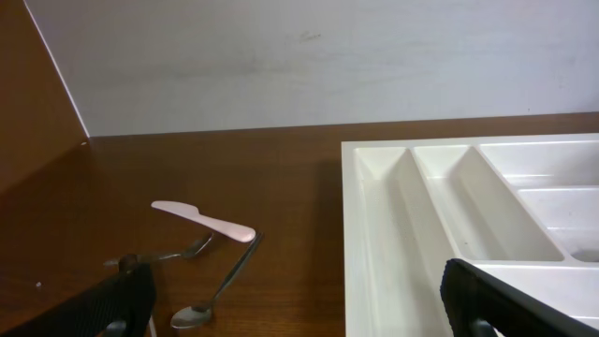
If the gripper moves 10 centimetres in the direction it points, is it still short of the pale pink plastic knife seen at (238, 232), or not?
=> Yes
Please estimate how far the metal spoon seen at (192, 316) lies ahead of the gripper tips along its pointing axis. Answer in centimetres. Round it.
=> 11 centimetres forward.
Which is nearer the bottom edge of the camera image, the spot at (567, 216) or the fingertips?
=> The fingertips are closer to the bottom edge than the spot at (567, 216).
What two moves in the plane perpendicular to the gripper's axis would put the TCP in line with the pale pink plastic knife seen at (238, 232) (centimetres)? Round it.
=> Aligning the claw with the pale pink plastic knife seen at (238, 232) in the gripper's frame takes 7 centimetres left and 15 centimetres down.
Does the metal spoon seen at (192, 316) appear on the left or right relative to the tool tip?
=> Left, I think.
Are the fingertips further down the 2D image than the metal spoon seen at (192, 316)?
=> No.
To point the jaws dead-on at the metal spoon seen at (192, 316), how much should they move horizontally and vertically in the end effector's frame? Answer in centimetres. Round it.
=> The alignment correction needed for the metal spoon seen at (192, 316) in the end effector's frame is 10 centimetres left and 16 centimetres down.
